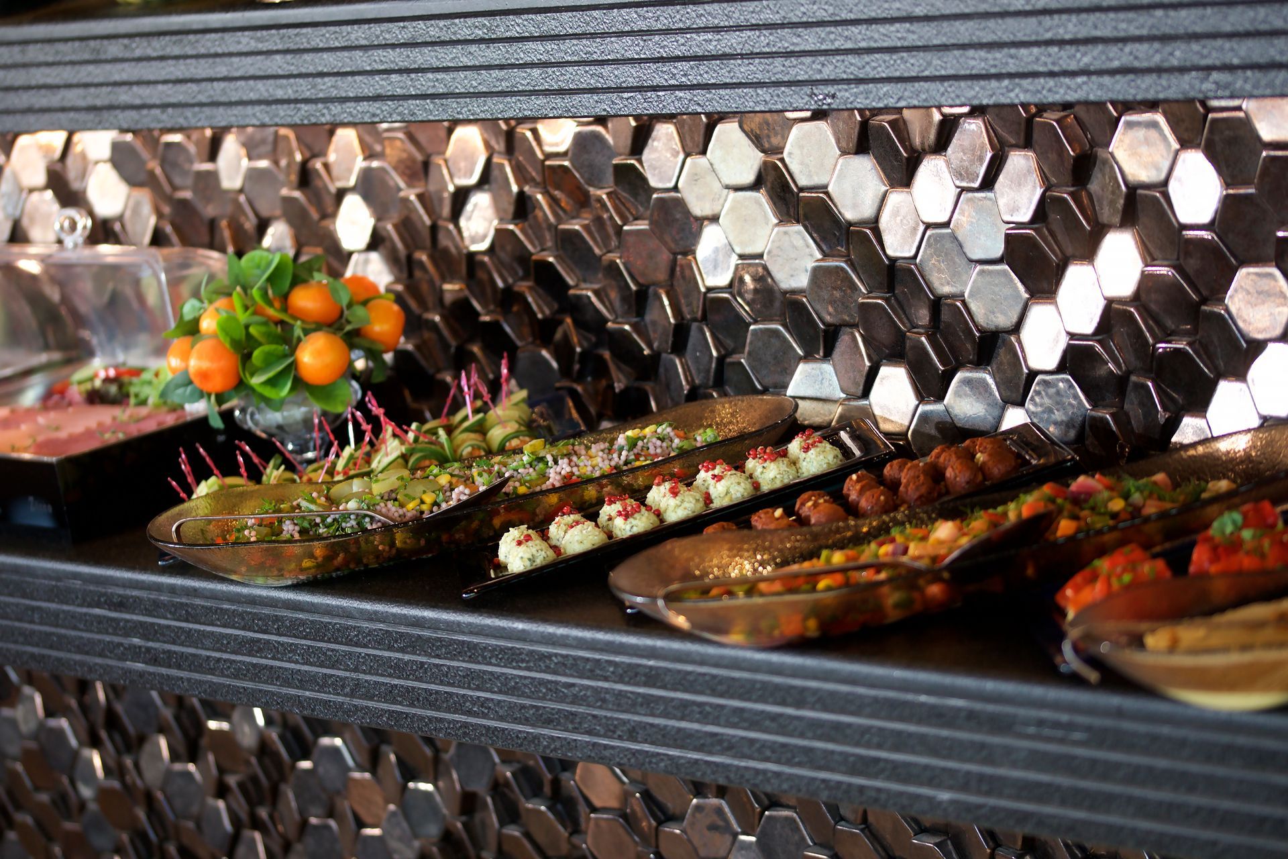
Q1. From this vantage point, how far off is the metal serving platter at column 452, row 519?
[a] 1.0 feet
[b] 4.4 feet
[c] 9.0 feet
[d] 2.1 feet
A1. [b]

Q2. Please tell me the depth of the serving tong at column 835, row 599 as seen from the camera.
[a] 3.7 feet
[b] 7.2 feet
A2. [a]

